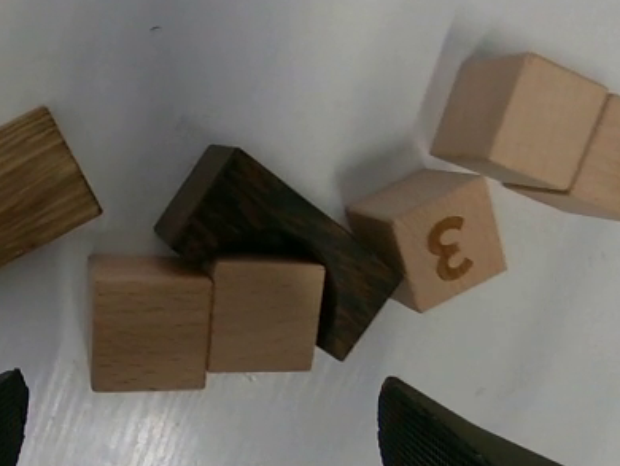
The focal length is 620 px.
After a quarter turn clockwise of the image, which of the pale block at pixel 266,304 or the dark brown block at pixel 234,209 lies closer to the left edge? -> The pale block
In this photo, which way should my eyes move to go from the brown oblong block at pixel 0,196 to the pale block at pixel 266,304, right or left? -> Right
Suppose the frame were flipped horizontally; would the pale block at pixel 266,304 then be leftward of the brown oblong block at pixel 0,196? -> Yes
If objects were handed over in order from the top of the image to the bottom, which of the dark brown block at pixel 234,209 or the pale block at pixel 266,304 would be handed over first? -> The dark brown block
